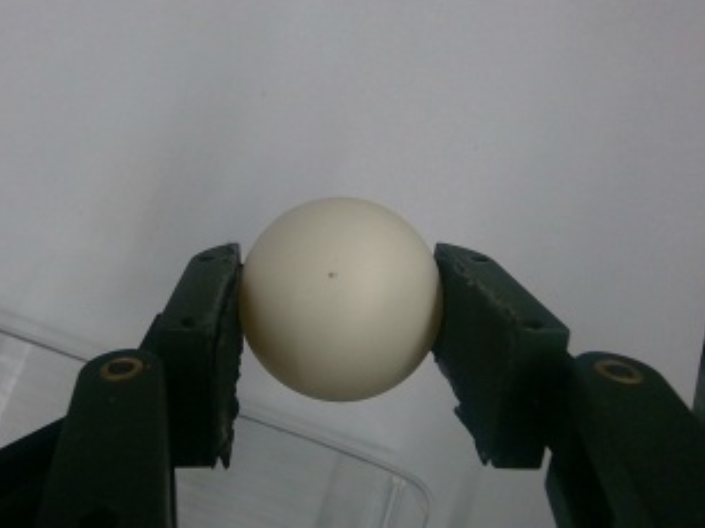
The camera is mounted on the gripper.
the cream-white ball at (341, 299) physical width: 0.033 m
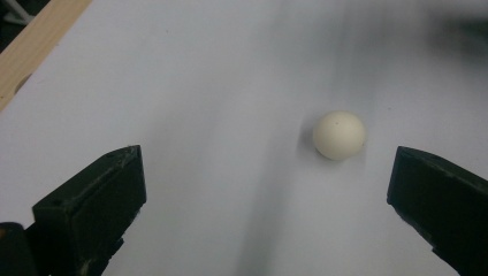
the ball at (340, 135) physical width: 0.038 m
